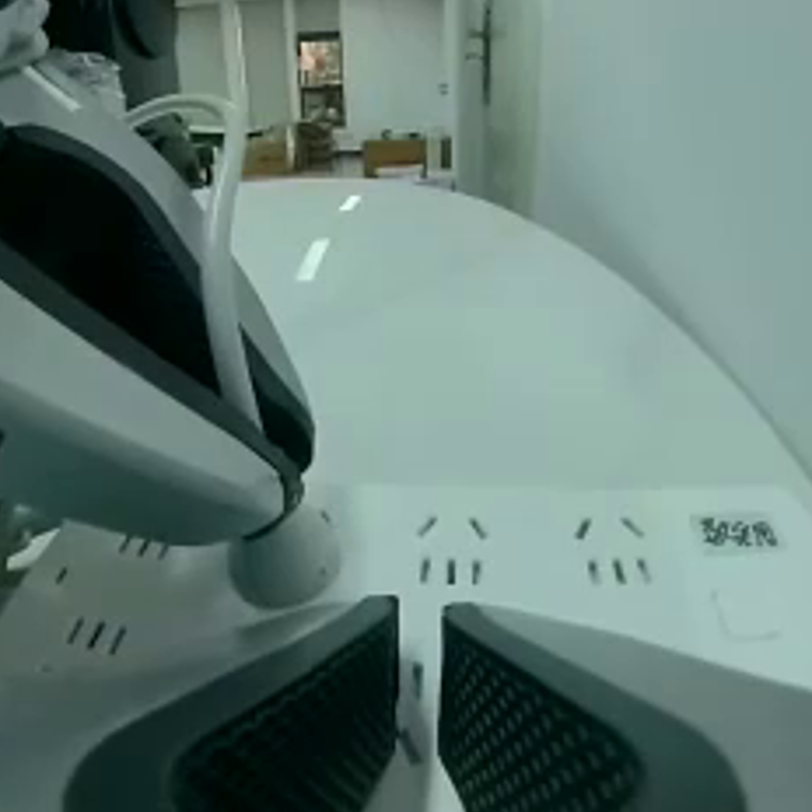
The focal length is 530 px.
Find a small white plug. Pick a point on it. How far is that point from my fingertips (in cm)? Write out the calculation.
Where the fingertips would meet: at (393, 599), depth: about 10.7 cm
Small white plug: at (285, 554), depth: about 12.5 cm
Forward = object depth - fingertip depth = 12.5 - 10.7 = 1.8 cm
Right of the fingertips: about -2.8 cm
Down from the fingertips: about -0.2 cm
Distance = sqrt(forward^2 + right^2 + down^2) = sqrt(1.8^2 + (-2.8)^2 + (-0.2)^2) = 3.3 cm
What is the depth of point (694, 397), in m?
0.249
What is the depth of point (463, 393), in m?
0.262
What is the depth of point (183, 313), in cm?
11.2
